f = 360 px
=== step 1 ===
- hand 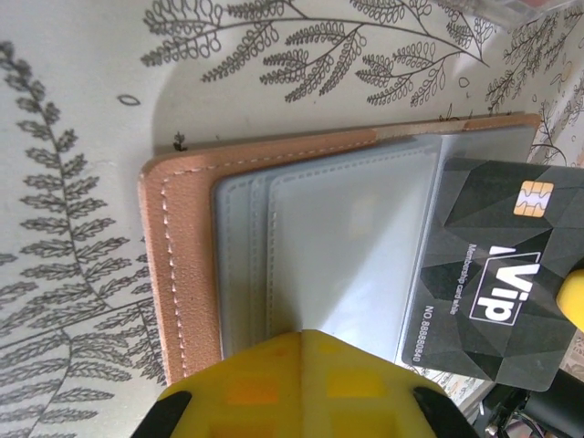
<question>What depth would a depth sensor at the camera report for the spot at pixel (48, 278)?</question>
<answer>Around 6.0 cm.</answer>
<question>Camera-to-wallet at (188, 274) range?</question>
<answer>It's roughly 7.0 cm from the lens.</answer>
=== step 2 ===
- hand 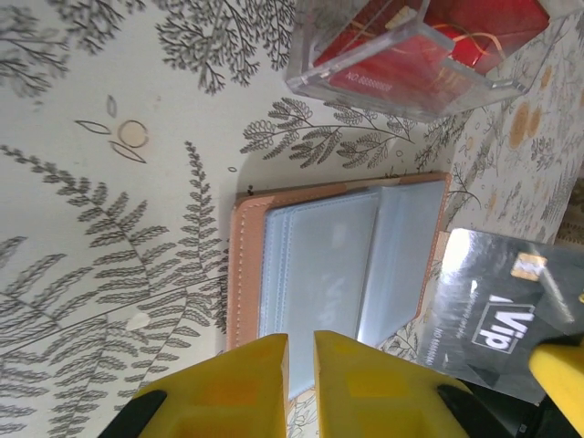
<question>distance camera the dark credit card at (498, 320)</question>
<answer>It's roughly 15.9 cm from the lens.</answer>
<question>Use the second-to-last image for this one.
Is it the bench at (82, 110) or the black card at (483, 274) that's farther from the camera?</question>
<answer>I think the black card.</answer>
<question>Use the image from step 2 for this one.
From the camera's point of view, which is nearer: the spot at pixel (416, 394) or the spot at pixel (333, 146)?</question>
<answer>The spot at pixel (416, 394) is the nearer one.</answer>
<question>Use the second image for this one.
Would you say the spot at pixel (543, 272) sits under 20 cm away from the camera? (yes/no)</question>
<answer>Yes.</answer>
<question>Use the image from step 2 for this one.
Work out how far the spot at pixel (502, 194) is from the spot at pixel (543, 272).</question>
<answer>My estimate is 20.2 cm.</answer>
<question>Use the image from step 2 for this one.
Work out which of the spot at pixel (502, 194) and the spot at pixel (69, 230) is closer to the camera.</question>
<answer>The nearer one is the spot at pixel (69, 230).</answer>
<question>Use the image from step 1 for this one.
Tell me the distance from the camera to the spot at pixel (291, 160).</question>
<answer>About 7.7 cm from the camera.</answer>
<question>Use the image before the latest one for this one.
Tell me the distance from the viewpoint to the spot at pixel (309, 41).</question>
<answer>Close to 7.4 cm.</answer>
